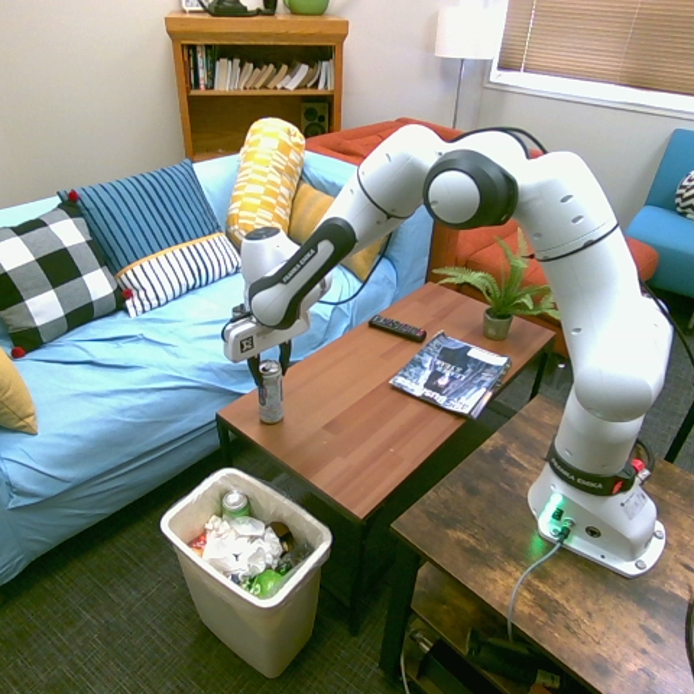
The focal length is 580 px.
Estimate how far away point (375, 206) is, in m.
0.860
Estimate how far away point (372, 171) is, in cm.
84.5
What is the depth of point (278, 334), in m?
1.187
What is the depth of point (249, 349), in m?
1.152
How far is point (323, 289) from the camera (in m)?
1.048
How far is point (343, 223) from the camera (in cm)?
87.2
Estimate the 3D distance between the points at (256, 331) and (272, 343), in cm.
5.4
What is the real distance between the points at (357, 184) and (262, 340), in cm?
41.7
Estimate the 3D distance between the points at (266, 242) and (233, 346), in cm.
21.9
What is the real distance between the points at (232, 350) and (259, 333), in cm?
6.7
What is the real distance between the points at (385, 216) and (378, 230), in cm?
2.7
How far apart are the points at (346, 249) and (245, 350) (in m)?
0.361
